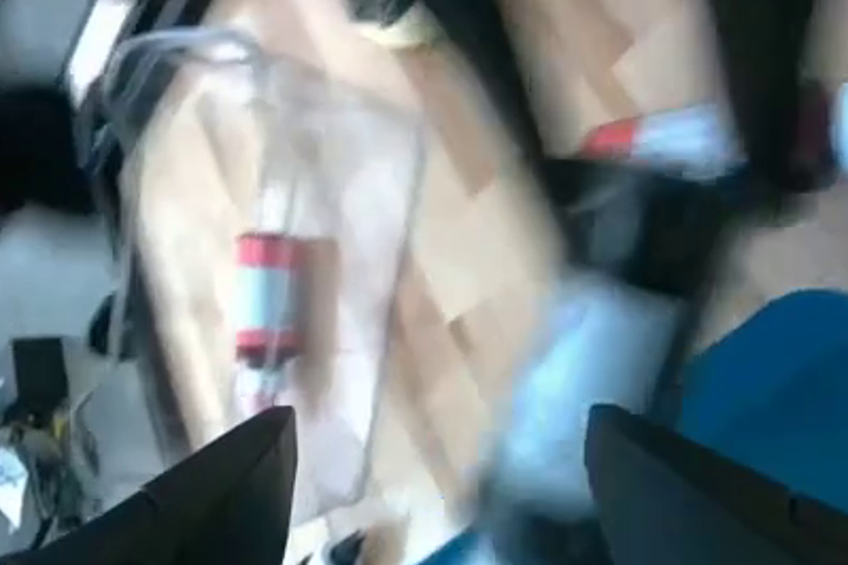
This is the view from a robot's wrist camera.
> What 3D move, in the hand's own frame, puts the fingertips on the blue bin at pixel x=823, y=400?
Right 13.3 cm, down 4.8 cm, forward 10.3 cm.
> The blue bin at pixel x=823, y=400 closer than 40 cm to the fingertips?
Yes.
